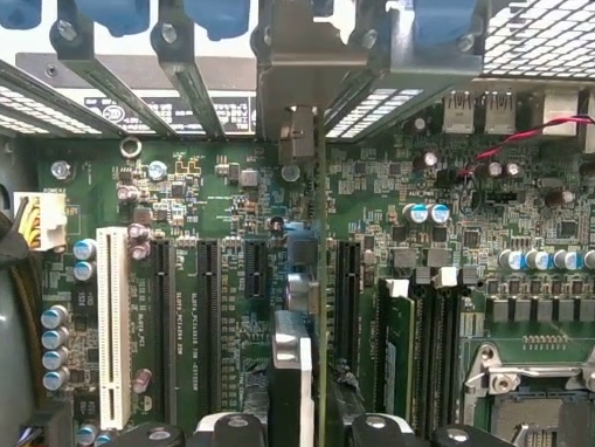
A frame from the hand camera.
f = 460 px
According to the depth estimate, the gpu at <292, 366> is 126mm from the camera.
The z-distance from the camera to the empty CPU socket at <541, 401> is 218mm.
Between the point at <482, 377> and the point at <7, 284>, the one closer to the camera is the point at <7, 284>.
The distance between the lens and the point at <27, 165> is 194mm.
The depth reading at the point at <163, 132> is 191mm.
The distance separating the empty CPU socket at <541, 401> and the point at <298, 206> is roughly 148mm.
